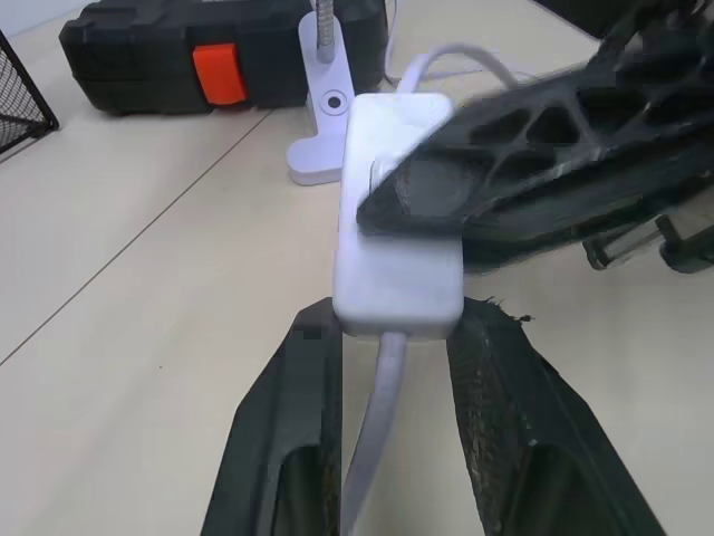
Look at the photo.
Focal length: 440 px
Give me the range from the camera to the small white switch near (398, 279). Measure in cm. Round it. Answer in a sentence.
Looking through the camera, the small white switch near (398, 279) is about 8 cm away.
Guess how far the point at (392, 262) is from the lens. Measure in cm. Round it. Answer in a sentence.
From where the picture was taken, the point at (392, 262) is about 8 cm away.
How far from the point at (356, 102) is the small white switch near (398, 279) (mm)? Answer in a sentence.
The 3D distance between the small white switch near (398, 279) and the point at (356, 102) comes to 45 mm.
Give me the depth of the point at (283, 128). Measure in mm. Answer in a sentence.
The point at (283, 128) lies at roughly 319 mm from the camera.
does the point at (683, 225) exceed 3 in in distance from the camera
Yes.
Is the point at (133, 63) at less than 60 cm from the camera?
Yes.
